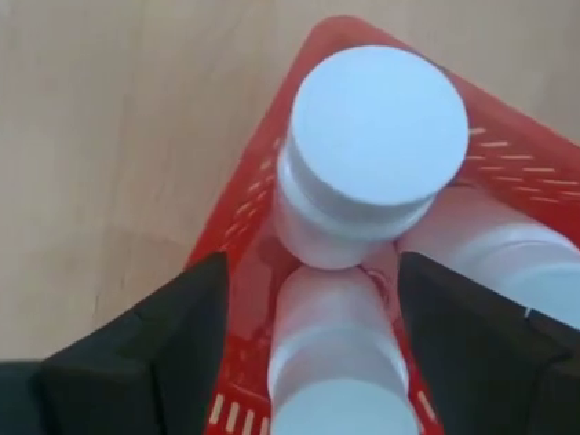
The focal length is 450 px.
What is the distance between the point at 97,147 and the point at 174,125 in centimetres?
3.1

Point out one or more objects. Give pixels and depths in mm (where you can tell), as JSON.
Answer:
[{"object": "upright capped bottle", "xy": [369, 147], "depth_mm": 83}, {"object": "white cap", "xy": [335, 354]}]

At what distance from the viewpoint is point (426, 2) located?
5.92 inches

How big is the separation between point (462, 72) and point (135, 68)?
0.115 meters

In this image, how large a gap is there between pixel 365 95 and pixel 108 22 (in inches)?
4.50

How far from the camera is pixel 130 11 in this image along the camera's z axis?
0.152 metres

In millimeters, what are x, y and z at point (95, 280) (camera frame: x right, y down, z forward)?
(-79, 26, 178)

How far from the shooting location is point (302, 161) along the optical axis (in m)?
0.084

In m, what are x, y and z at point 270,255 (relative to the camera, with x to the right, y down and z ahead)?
(-0.008, 0.014, 0.171)

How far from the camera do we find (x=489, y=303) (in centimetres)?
7.7

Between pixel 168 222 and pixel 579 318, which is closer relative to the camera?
pixel 579 318

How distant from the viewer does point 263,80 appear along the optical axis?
15.7 cm

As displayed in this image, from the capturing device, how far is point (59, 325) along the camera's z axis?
0.604 feet

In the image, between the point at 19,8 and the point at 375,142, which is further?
the point at 19,8

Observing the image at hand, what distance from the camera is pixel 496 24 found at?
0.498 ft

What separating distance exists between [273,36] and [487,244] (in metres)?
0.098

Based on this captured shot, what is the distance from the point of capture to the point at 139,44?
155 mm

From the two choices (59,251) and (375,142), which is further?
(59,251)
